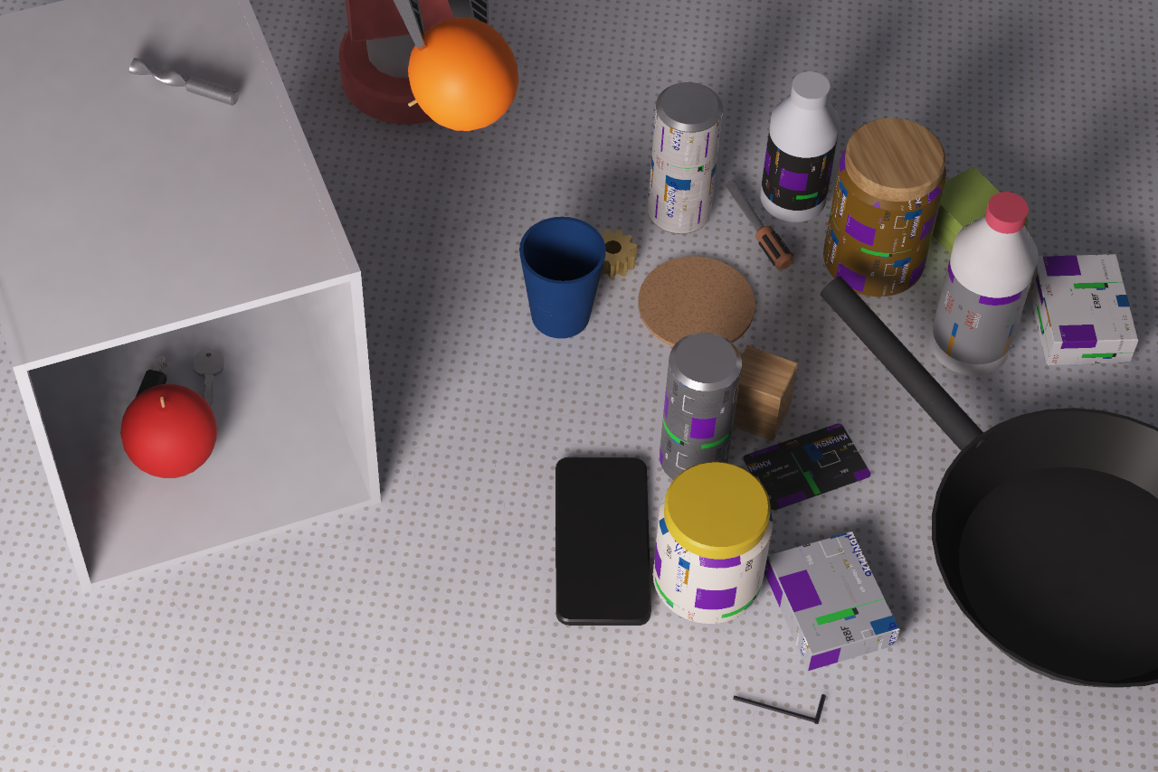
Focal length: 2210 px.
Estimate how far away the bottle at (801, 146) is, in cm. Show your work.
Physical size ≈ 5.5 cm
Edges: (767, 141), (834, 151)
Size in pixels = √((834 − 767)² + (151 − 141)²) = 68 px
Depth = focal length × physical size / size in pixels = 2210 × 5.5 / 68 = 178.8 cm
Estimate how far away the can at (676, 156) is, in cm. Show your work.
Physical size ≈ 5.1 cm
Edges: (652, 154), (716, 161)
Size in pixels = √((716 − 652)² + (161 − 154)²) = 64 px
Depth = focal length × physical size / size in pixels = 2210 × 5.1 / 64 = 176.1 cm
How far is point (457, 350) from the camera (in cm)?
176.4
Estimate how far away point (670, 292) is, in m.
1.80
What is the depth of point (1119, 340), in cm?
174.8
